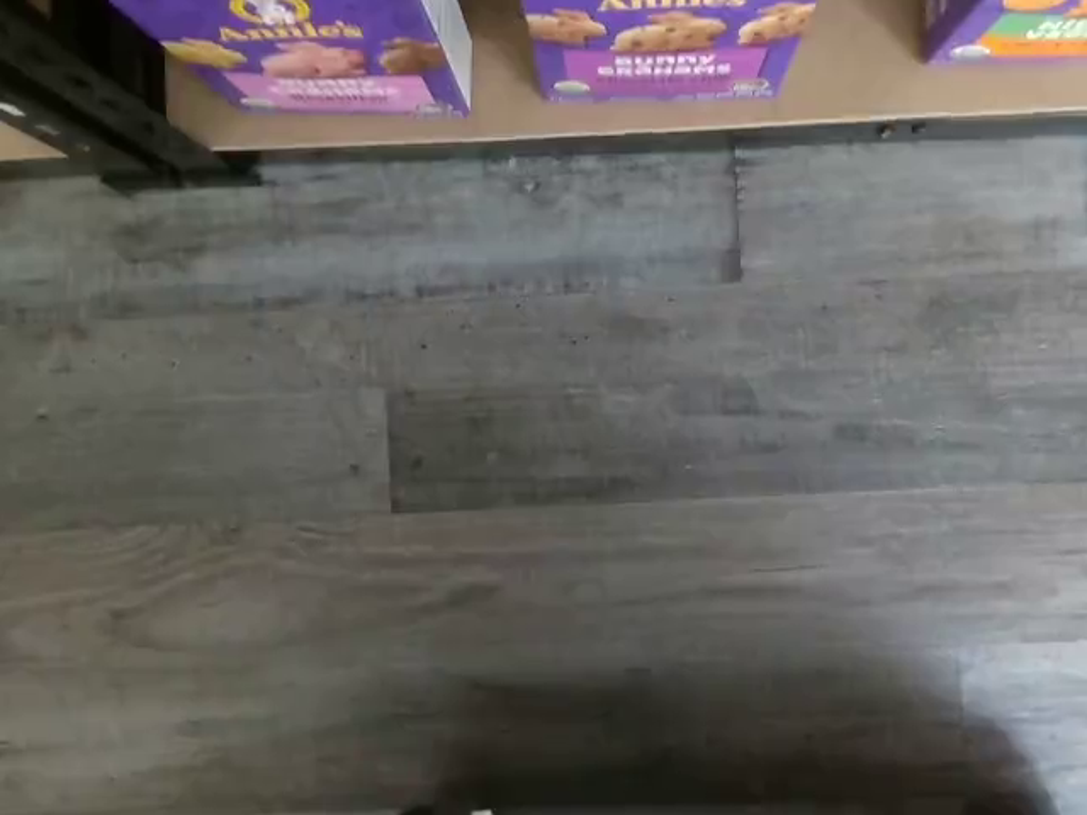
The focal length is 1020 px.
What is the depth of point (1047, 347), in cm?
66.4
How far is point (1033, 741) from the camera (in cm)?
65.7
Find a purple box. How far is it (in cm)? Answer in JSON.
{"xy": [274, 55], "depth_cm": 51.1}
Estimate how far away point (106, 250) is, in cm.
70.7
